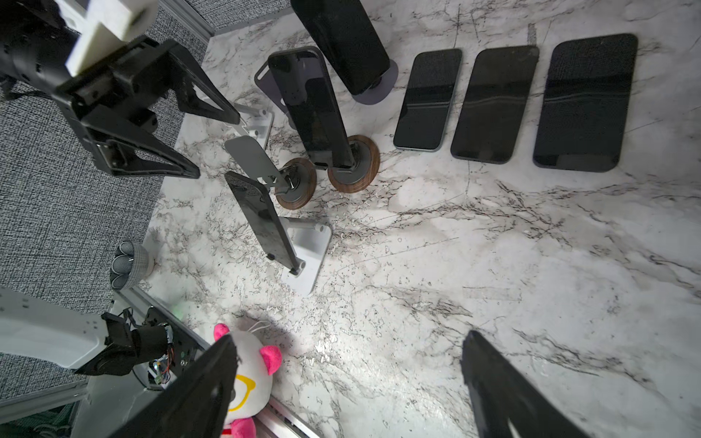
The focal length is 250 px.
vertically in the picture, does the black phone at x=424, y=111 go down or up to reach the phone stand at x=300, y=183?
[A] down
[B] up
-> A
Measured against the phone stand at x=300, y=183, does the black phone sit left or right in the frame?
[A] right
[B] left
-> A
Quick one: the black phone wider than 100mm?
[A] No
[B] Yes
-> A
